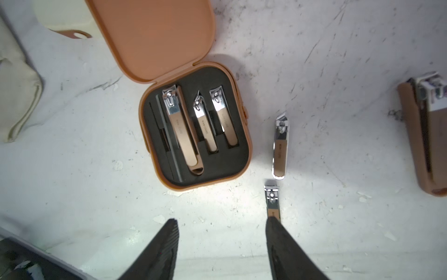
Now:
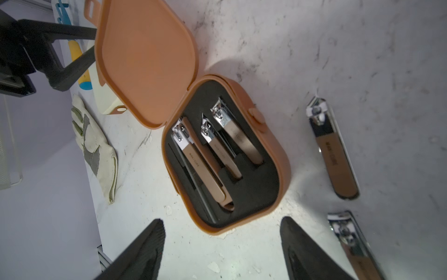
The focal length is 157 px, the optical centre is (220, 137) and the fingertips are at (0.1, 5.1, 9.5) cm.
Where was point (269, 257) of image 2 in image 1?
[214, 211]
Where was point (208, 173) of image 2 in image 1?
[188, 141]
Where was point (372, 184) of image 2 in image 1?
[291, 173]
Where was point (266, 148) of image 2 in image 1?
[246, 137]
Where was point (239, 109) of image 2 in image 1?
[236, 102]
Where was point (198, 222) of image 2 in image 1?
[163, 179]
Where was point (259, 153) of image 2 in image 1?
[237, 138]
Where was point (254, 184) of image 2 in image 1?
[226, 158]
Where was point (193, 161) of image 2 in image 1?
[177, 127]
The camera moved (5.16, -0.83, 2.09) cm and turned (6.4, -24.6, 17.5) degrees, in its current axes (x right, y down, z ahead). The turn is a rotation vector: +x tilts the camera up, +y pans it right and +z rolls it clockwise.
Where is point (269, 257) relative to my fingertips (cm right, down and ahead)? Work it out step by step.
Same point in image 1: (214, 211)
Lens distortion: small
Without the rotation = (214, 211) rotated by (-6.4, 24.6, -17.5) degrees = (317, 231)
Parallax in x = 317 - 269 = 48 px
Pixels from centre = 317 - 220 = 97 px
Depth = (focal length * move right - pixels from centre * move ahead) / parallax = (157 * 5.16 - 97 * 2.09) / 48 = (810.12 - 202.73) / 48 = 607.39 / 48 = 12.7 cm
Right of the camera ≈ 3.9 cm
Down from the camera ≈ 9.1 cm
Offset = (right, down, depth) - fingertips = (3.9, 9.1, 12.7) - (0.1, 5.1, 9.5) = (3.8, 4.0, 3.2) cm
Is that point where the fingertips would close? no
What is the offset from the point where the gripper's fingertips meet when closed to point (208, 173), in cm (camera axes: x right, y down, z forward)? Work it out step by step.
Same point in image 1: (188, 141)
Lens distortion: small
Without the rotation = (188, 141) rotated by (-6.4, 24.6, -17.5) degrees = (261, 158)
Parallax in x = 261 - 208 = 53 px
Pixels from centre = 261 - 220 = 41 px
Depth = (focal length * move right - pixels from centre * move ahead) / parallax = (157 * 5.16 - 41 * 2.09) / 53 = (810.12 - 85.69) / 53 = 724.43 / 53 = 13.7 cm
Right of the camera = (x - centre x) * depth / focal length = (208 - 220) * 13.7 / 157 = -1.0 cm
Down from the camera = (y - centre y) * depth / focal length = (173 - 137) * 13.7 / 157 = 3.1 cm
Offset = (right, down, depth) - fingertips = (-1.0, 3.1, 13.7) - (0.1, 5.1, 9.5) = (-1.1, -2.0, 4.2) cm
Is that point where the fingertips would close? no
